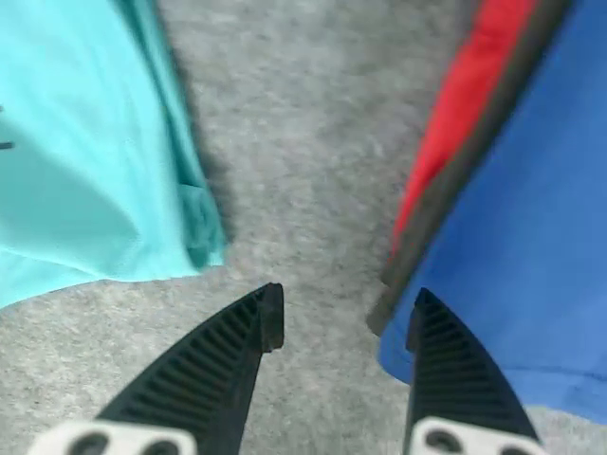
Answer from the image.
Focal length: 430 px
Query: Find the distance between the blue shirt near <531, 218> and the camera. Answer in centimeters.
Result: 12.0 centimeters.
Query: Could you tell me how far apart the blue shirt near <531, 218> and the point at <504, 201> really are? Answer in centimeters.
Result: 0.9 centimeters.
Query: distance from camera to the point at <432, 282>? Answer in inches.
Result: 5.5 inches.
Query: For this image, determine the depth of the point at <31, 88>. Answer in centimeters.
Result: 16.0 centimeters.
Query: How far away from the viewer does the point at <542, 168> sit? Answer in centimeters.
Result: 11.4 centimeters.
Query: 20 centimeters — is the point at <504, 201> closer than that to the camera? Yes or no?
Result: Yes.
